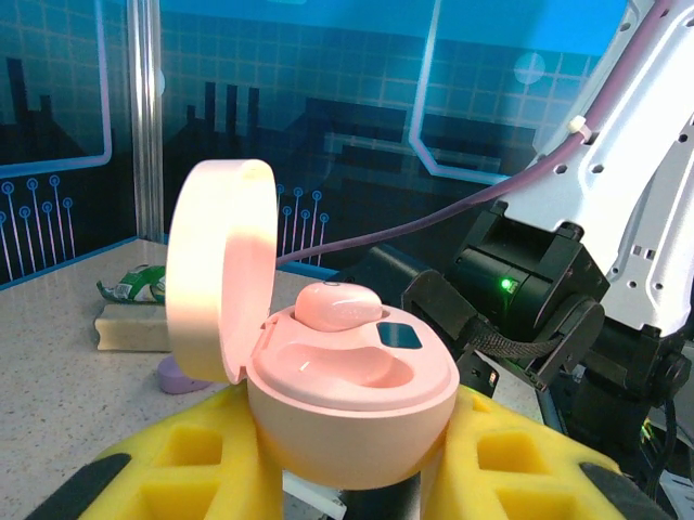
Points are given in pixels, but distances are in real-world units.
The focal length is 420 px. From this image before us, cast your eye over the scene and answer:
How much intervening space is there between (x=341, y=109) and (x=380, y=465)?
712mm

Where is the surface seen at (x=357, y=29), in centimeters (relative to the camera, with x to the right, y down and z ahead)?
(1.7, -36.8, 67.2)

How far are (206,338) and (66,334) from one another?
537mm

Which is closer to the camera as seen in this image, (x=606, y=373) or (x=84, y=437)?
(x=84, y=437)

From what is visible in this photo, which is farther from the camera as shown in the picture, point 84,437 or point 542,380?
point 84,437

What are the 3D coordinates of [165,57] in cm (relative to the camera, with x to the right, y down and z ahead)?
(-33.0, -36.6, 76.0)

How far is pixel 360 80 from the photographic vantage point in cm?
69.5

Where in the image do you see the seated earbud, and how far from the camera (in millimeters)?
[338, 304], 86 millimeters

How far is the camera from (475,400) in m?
0.079

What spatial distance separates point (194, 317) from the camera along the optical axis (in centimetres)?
5.9

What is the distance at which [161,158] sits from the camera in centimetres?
82.2

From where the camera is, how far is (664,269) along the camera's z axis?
0.342 metres

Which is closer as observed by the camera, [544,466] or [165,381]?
[544,466]

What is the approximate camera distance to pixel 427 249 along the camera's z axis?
0.754 meters

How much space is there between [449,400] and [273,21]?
76.9 centimetres

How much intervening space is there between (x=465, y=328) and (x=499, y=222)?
0.273ft

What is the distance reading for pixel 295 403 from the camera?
0.064 m

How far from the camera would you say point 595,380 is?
0.414 m
